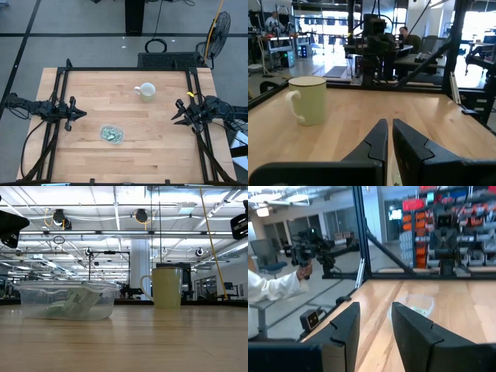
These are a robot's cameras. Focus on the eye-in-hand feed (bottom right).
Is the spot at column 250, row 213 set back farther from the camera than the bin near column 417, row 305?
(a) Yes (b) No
(a) Yes
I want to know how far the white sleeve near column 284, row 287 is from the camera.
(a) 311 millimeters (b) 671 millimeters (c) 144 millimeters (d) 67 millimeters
(b) 671 millimeters
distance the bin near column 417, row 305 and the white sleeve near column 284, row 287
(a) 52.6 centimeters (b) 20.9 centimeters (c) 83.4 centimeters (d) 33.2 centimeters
(a) 52.6 centimeters
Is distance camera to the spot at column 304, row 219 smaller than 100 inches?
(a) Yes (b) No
(b) No
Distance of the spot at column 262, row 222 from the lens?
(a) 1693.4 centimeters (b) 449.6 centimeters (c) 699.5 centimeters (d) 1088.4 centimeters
(b) 449.6 centimeters
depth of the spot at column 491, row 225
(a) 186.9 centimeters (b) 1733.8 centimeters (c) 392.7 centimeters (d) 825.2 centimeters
(a) 186.9 centimeters
